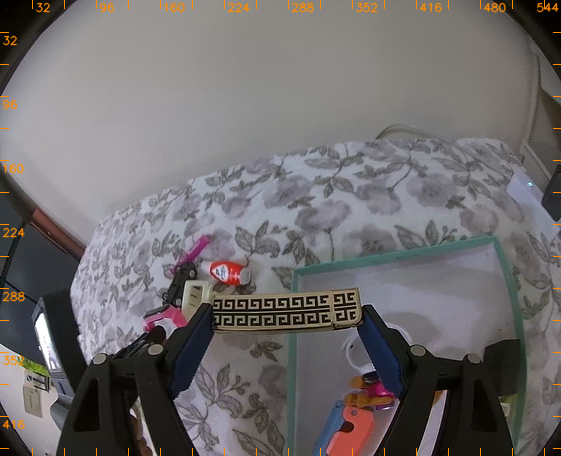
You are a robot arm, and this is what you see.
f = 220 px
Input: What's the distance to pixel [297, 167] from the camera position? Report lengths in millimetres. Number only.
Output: 335
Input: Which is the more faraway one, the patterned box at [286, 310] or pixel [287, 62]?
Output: pixel [287, 62]
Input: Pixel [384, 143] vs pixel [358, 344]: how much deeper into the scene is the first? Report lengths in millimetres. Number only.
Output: 130
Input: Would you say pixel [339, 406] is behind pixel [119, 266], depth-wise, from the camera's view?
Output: no
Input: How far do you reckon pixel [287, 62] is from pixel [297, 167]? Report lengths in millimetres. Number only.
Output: 185
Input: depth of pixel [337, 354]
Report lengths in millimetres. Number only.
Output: 179
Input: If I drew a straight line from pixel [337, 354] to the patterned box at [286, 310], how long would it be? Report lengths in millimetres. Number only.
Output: 110
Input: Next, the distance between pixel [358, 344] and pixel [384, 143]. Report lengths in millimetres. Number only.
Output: 306
